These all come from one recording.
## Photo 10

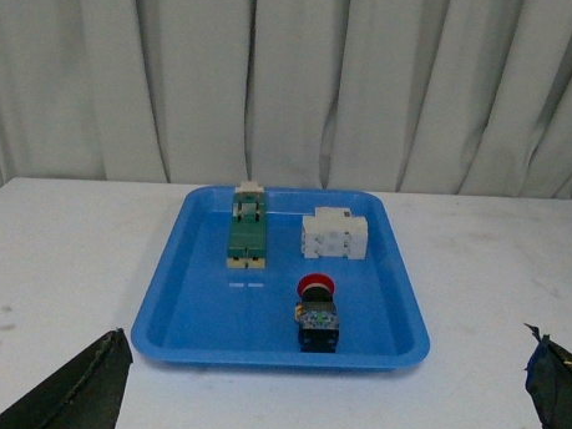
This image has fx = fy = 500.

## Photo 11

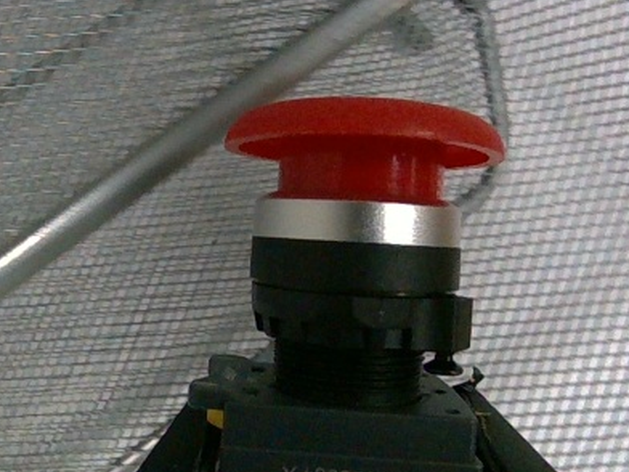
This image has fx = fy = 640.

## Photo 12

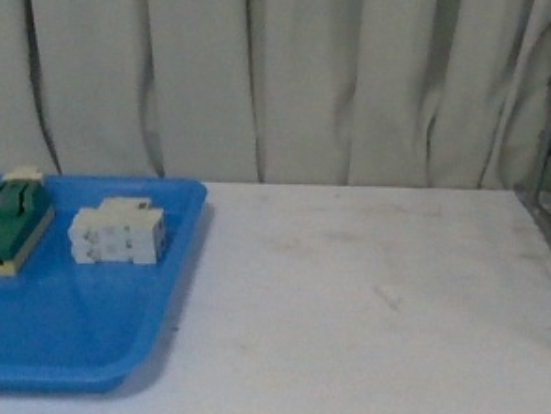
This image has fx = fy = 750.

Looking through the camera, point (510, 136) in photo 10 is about 692 mm away.
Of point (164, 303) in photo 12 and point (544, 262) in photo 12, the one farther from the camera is point (544, 262) in photo 12.
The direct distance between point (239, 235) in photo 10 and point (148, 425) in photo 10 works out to 249 mm.
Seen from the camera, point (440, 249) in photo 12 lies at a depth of 688 mm.
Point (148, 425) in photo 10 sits 379 mm from the camera.
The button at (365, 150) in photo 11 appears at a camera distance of 83 mm.
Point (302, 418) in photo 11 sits 79 mm from the camera.
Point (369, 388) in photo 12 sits 509 mm from the camera.
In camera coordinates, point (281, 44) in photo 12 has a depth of 719 mm.
